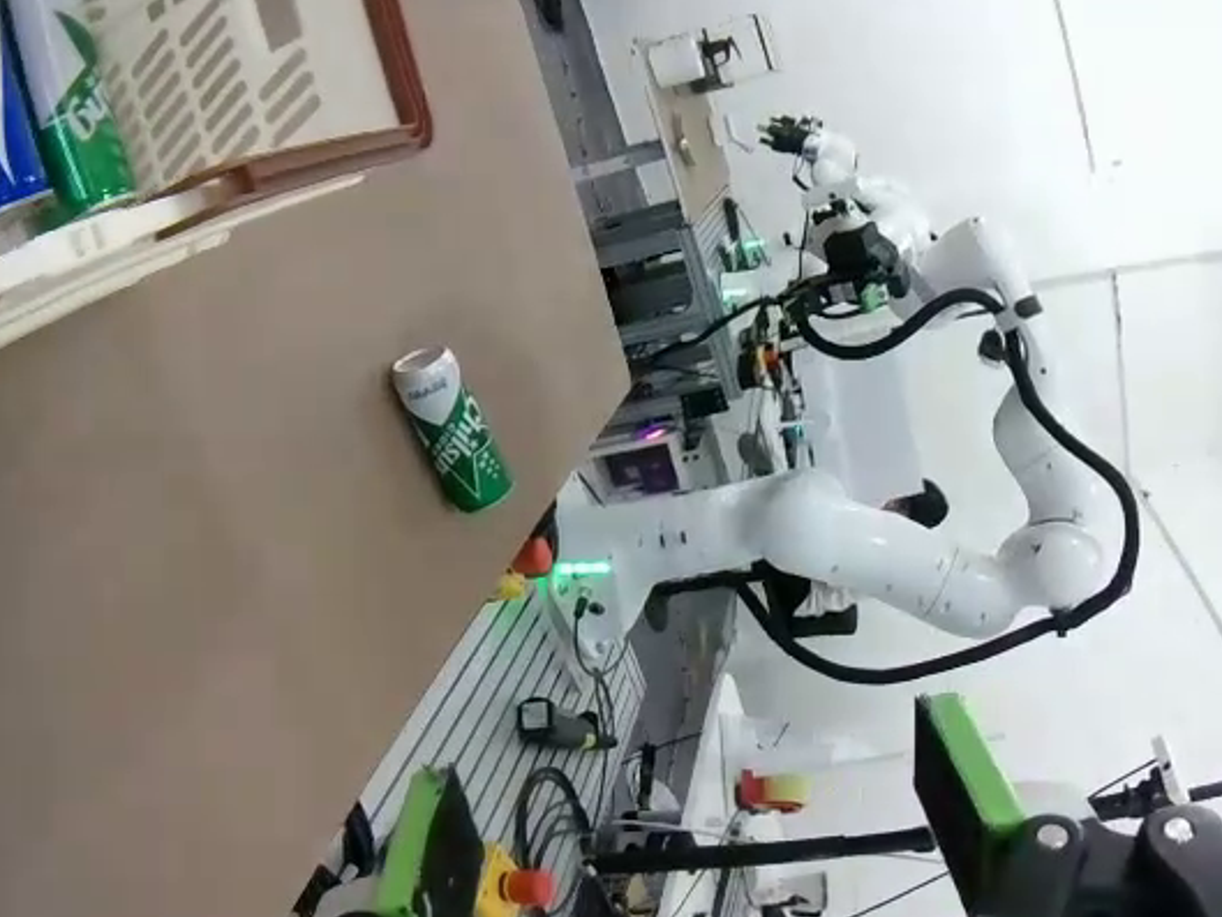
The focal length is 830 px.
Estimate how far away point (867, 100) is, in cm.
383.1
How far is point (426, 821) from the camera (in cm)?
11.5
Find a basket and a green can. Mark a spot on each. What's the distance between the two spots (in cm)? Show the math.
Basket: pixel (379, 61), depth ≈ 29.3 cm
Green can: pixel (453, 433), depth ≈ 63.9 cm
Gap in the image plane ≈ 13.0 cm
Depth gap = 63.9 - 29.3 = 34.6 cm
Distance = √(gap in the image plane² + depth gap²) = √(13.0² + 34.6²) = 37.0 cm
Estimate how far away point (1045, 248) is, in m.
3.998
